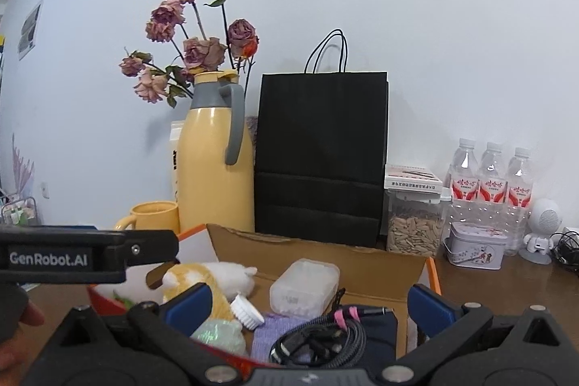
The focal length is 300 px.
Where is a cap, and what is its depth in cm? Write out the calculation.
Location: (244, 309)
Endpoints: (233, 300), (259, 325)
Apparent size = sqrt((259 - 233)**2 + (325 - 300)**2) = 36 px
Real size ~ 3.7 cm
Distance from the camera = focal length * real size / apparent size = 300 * 3.7 / 36 = 30.8 cm
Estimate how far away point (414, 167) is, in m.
0.603
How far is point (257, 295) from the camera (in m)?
0.381
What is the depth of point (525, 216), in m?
0.500
